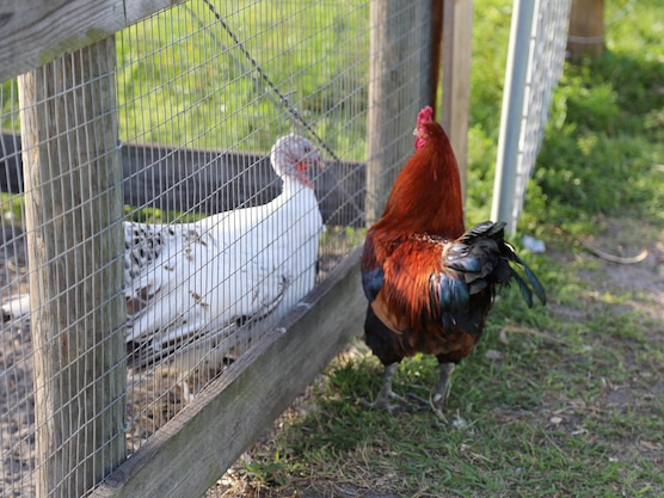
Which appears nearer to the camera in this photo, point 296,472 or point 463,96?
point 296,472

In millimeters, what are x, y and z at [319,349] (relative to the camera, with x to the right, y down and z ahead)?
(-53, 426, 3900)

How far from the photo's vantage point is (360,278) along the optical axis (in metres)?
4.26

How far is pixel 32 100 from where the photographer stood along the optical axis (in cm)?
216

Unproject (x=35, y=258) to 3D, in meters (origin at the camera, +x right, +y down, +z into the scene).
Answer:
(-0.74, 0.02, 2.28)

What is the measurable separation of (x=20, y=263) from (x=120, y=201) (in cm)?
274

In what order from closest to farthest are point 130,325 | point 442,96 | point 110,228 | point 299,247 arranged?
point 110,228, point 130,325, point 299,247, point 442,96

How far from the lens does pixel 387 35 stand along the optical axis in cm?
407

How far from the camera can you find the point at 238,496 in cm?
332

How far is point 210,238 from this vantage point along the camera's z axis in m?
3.15

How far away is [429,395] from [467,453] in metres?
0.43

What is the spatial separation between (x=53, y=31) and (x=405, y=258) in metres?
1.87

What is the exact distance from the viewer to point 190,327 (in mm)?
3117

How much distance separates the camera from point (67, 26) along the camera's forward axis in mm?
2011

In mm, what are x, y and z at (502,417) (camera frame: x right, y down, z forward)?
(716, 708, 3863)

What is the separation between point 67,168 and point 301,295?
1.67 meters

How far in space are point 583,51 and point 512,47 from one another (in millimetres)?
3233

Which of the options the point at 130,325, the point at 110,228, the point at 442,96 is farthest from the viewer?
the point at 442,96

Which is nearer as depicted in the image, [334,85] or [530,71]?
[334,85]

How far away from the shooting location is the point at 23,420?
3673 millimetres

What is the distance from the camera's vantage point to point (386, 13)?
13.2 ft

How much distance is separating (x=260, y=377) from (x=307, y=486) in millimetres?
430

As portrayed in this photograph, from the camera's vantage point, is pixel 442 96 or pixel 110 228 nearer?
pixel 110 228
